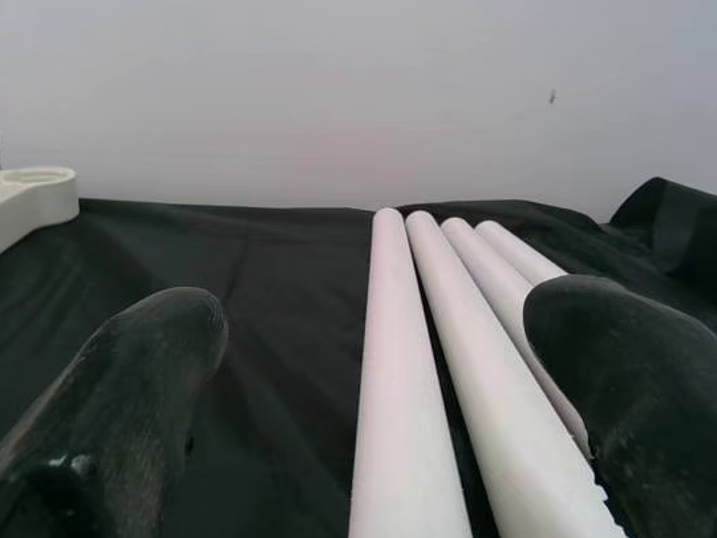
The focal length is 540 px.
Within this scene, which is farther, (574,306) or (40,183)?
(40,183)

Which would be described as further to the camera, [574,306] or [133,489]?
[574,306]

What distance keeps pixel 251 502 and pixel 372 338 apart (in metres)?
0.091

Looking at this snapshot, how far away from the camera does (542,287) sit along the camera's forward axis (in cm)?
10.0

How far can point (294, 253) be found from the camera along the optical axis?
40.2 cm

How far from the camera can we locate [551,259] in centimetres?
40.2

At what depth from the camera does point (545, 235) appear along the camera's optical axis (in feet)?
1.437

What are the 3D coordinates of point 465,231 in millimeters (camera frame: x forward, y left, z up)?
(377, -74, 26)

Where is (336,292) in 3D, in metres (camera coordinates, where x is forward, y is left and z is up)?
(0.343, 0.014, -0.015)

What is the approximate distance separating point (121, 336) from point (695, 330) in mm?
76

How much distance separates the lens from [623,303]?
8.2 cm

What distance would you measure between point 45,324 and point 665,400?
28.7 cm

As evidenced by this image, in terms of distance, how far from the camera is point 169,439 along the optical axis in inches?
2.76

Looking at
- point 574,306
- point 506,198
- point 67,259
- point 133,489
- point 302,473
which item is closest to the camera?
point 133,489

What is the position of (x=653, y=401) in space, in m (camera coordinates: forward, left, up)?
(0.069, -0.037, -0.016)

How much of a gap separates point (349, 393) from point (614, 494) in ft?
0.567

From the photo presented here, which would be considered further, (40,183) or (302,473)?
(40,183)

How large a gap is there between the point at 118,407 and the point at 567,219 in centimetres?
45.6

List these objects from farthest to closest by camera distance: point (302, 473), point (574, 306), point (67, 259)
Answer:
point (67, 259) → point (302, 473) → point (574, 306)

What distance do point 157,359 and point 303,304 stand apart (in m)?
0.253

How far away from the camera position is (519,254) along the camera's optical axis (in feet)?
1.120

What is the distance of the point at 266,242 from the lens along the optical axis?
1.375 feet

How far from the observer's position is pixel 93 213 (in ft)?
1.507
